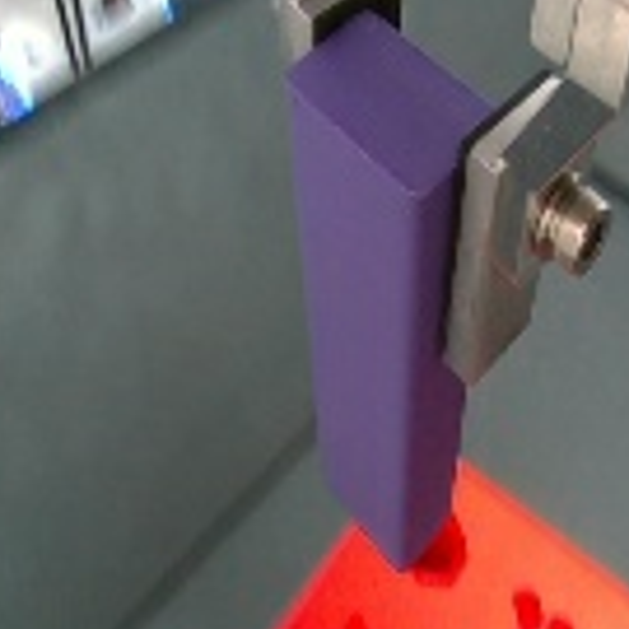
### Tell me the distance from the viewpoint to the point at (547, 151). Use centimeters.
About 11.7 centimeters.

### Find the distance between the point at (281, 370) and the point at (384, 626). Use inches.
About 6.4 inches.

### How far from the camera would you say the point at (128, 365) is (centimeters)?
About 44.1 centimeters.

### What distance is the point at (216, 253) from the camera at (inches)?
About 18.7 inches.

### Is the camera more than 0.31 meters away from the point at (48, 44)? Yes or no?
Yes.

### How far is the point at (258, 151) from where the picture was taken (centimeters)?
About 49.3 centimeters.

